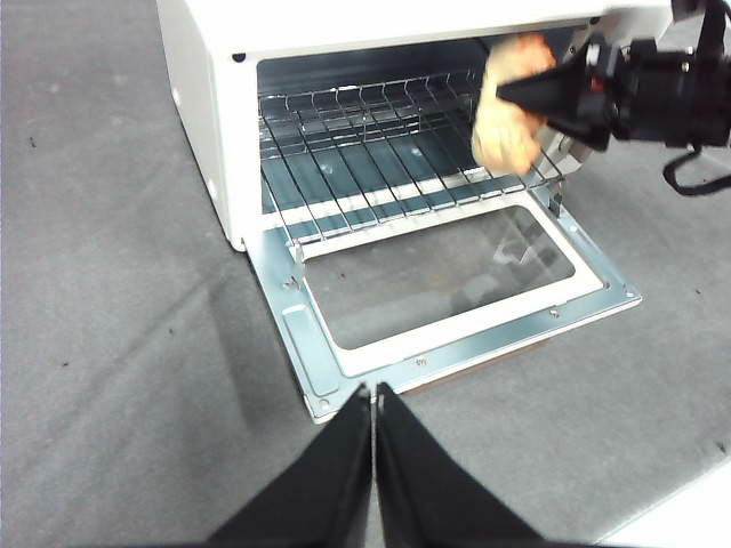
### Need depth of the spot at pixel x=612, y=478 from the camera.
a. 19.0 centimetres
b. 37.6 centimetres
b.

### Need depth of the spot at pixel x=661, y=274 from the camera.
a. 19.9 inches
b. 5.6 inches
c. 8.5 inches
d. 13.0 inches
a.

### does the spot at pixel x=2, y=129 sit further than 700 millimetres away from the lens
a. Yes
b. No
b.

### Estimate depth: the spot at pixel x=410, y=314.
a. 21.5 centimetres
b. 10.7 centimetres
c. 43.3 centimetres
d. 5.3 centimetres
c.

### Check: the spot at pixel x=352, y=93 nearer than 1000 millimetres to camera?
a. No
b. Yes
b.

